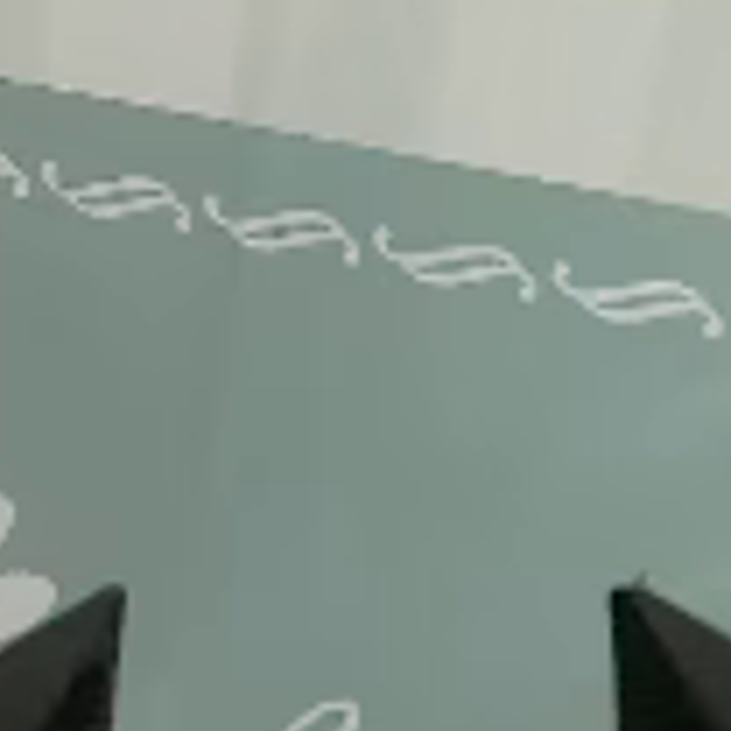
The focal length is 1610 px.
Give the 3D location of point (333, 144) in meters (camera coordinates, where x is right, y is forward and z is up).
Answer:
(-0.006, 0.318, 0.044)

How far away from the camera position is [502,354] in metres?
0.317

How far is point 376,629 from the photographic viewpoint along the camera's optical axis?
33.2 cm

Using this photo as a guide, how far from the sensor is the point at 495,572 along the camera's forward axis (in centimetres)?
32.4

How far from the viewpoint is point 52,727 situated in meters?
0.162

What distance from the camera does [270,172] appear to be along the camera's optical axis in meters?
0.321

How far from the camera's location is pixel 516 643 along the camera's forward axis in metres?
0.327

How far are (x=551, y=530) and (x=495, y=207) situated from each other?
0.065 metres

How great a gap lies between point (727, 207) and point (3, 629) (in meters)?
0.177

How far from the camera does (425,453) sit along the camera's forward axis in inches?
12.73

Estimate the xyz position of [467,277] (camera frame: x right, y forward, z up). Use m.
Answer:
(0.020, 0.316, 0.017)

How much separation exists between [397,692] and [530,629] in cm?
3.1

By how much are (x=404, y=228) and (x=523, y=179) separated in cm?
2.6

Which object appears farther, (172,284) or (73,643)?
(172,284)

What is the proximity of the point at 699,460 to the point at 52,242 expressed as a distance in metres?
0.139

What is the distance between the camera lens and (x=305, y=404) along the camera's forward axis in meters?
0.327

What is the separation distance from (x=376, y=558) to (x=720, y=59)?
12.0 cm

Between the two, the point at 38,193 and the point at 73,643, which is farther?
the point at 38,193

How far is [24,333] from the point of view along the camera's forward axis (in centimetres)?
33.9

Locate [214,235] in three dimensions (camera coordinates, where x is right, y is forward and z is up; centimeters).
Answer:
(-3.1, 32.6, 2.6)

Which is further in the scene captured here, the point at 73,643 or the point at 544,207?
the point at 544,207
